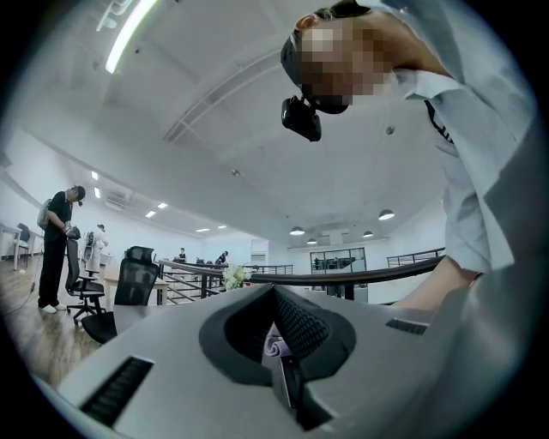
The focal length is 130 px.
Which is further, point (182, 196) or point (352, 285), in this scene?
point (182, 196)

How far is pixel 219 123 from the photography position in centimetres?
205.1

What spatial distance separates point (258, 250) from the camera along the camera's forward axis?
5576mm

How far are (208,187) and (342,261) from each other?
608.6cm

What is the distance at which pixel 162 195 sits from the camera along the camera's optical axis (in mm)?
2165

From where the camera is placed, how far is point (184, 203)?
8.602 feet

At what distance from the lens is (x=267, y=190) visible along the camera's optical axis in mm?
4358

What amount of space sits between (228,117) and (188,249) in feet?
19.932

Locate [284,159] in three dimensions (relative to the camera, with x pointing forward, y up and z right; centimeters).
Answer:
(306.1, 149.2, 24.7)

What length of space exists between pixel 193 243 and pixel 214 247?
3.775 feet

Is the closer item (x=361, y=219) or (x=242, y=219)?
(x=242, y=219)

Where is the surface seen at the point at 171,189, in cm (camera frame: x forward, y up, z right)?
(231.5, 61.8, -220.6)

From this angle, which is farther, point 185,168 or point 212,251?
point 212,251

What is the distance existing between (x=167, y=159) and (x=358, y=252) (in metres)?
7.518

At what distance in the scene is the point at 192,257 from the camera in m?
5.762

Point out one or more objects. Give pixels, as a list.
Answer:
- office chair [138,277]
- standing person [59,249]

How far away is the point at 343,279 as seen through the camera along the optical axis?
719 millimetres

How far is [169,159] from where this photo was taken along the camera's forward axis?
2.175 meters
